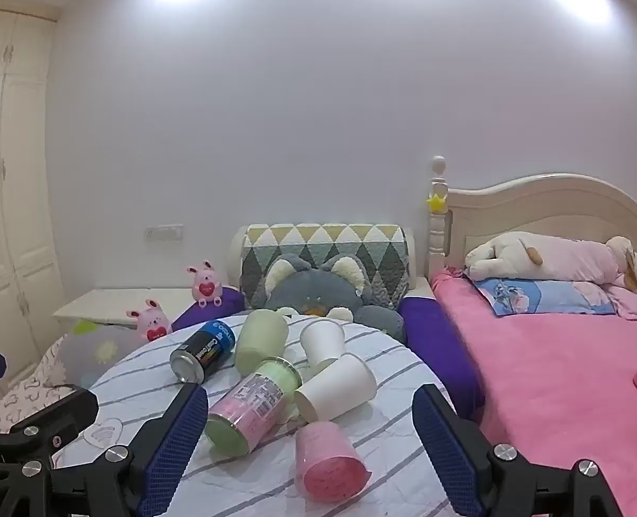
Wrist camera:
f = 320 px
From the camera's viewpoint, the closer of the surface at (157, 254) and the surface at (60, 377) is the surface at (60, 377).
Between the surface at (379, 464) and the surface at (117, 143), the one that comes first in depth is the surface at (379, 464).
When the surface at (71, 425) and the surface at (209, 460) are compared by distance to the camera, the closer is the surface at (71, 425).
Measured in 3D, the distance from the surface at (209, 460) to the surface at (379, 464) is 7.5 inches.
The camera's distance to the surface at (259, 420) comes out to 12.4 inches.
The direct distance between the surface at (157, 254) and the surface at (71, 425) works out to 63.8 inches.
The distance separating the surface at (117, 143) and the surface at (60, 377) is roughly 46.3 inches.
